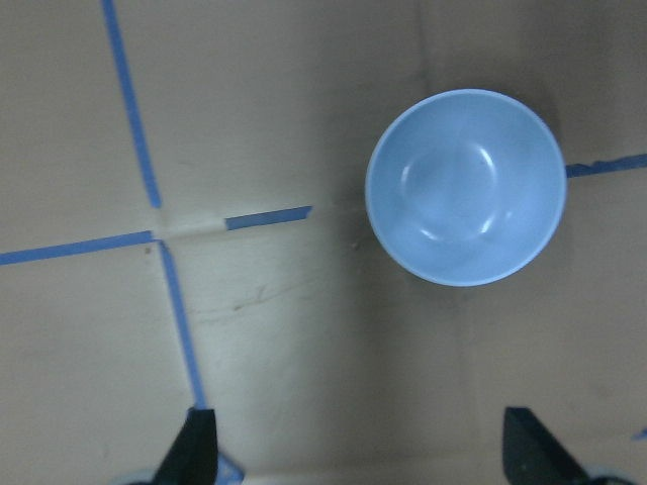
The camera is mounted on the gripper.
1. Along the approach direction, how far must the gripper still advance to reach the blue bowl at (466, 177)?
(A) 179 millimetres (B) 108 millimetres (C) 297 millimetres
A
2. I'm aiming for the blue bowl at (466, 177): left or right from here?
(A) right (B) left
A
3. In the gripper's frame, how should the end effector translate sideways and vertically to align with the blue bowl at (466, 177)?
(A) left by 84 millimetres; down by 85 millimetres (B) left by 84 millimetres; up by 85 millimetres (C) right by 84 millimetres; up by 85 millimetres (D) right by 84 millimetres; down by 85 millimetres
C
